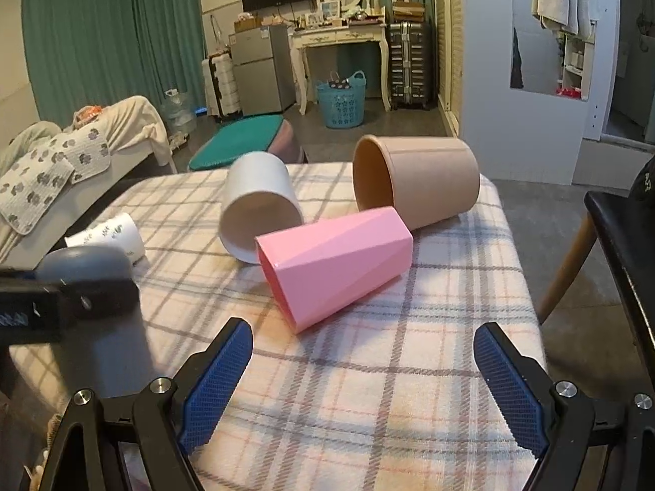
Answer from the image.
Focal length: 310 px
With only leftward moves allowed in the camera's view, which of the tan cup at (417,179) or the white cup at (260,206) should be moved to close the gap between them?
the tan cup

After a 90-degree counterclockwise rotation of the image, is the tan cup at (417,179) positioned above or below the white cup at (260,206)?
above

